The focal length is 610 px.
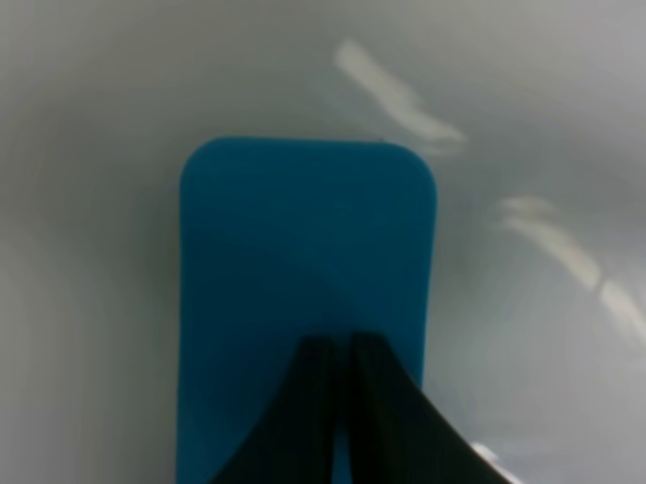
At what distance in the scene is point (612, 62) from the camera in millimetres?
122

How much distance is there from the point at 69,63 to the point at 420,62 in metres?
0.070

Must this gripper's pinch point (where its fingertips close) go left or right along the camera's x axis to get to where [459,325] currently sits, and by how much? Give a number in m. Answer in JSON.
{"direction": "right", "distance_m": 0.026}

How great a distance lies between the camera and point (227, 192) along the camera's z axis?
11.7 centimetres

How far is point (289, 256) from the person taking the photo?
0.119 metres

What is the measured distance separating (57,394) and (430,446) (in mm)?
87

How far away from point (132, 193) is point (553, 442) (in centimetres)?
10.3

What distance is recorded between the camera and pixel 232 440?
123 mm

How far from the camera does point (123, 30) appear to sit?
0.124 meters

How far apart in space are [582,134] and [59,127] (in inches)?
4.15

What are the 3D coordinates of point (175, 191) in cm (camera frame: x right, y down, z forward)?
(-3.1, -1.1, 12.7)

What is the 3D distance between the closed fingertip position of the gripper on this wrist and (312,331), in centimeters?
1.3

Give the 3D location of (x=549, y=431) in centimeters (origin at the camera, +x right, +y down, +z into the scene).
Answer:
(4.7, 4.0, 13.1)

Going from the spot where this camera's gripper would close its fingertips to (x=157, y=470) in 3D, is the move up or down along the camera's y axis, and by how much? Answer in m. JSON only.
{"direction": "down", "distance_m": 0.019}

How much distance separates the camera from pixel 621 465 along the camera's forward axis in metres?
0.132

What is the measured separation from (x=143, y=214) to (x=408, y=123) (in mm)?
57

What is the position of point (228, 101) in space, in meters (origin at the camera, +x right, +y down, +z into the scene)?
(-0.019, -0.028, 0.124)

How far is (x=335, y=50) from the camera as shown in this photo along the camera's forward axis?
0.122 m

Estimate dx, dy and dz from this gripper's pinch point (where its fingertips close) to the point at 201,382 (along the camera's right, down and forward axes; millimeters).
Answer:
(-27, -2, 2)

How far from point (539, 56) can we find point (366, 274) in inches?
2.16

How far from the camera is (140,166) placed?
0.126 metres

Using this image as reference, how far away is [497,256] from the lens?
0.417ft
